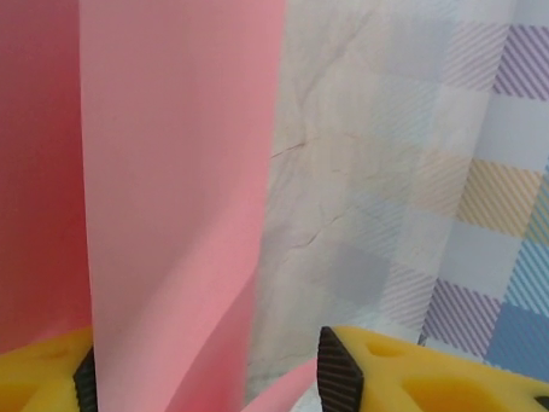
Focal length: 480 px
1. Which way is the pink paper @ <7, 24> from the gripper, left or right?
Left
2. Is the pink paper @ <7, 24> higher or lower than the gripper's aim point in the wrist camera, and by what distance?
60 mm up
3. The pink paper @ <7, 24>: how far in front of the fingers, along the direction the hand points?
12 mm
